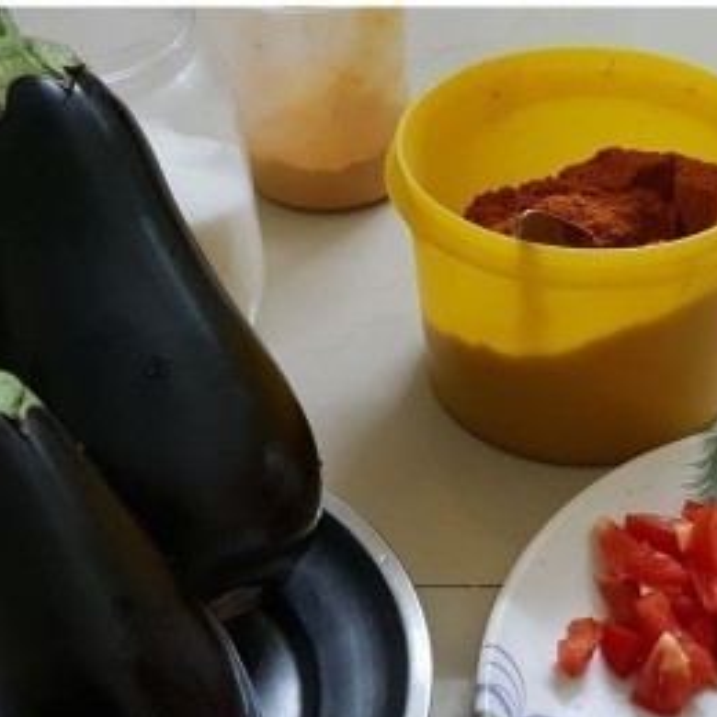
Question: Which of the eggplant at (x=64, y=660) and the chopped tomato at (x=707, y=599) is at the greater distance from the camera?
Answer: I'd go with the chopped tomato.

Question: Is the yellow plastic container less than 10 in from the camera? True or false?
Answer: false

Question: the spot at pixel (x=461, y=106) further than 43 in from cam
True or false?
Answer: false

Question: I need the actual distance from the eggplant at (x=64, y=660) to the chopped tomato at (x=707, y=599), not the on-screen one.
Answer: It comes to 8.8 in.

